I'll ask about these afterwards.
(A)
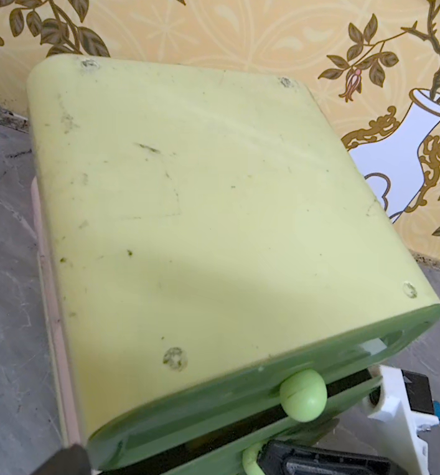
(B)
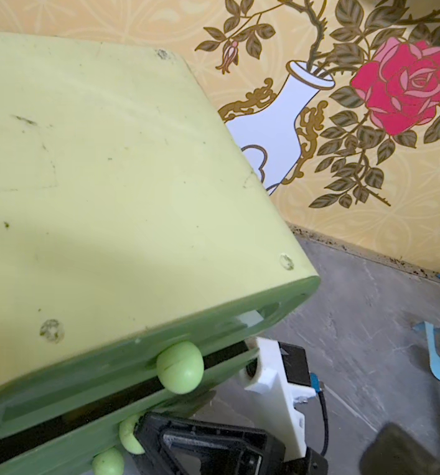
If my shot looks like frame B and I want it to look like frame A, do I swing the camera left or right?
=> left
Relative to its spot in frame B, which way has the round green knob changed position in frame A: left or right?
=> right
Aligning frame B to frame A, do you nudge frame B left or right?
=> right
